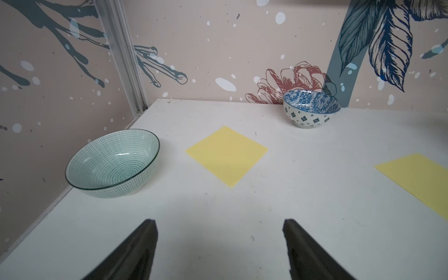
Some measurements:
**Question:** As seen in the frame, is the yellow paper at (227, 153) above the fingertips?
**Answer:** Yes.

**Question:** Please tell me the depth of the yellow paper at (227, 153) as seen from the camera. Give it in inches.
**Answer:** About 12.0 inches.

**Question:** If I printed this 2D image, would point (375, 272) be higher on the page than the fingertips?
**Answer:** No.

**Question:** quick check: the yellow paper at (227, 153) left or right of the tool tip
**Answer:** Right.

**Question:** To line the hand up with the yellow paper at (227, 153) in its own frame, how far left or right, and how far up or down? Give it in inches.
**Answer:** 0.5 inches right / 3.0 inches down.

